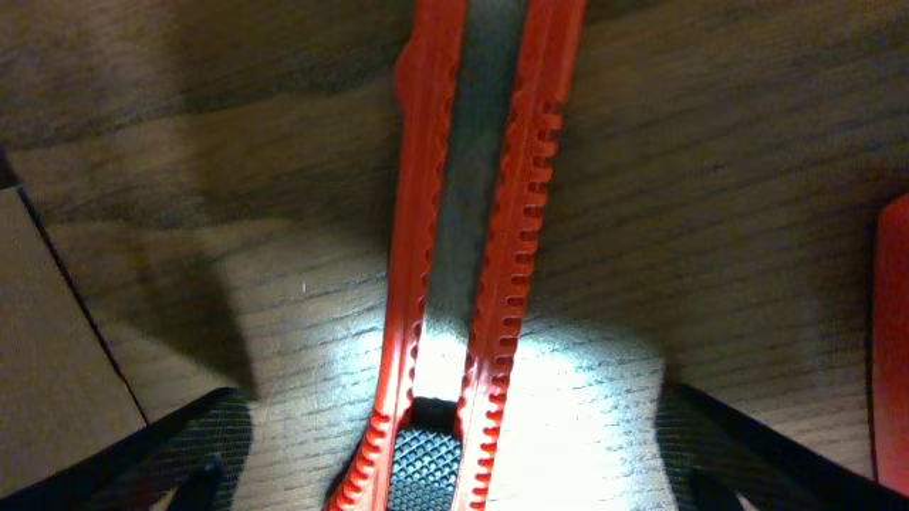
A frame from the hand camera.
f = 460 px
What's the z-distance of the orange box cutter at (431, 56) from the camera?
2.8 in
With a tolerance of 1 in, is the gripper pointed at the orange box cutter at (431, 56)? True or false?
false
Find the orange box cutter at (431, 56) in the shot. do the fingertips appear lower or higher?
lower
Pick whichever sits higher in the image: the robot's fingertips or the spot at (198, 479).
the robot's fingertips
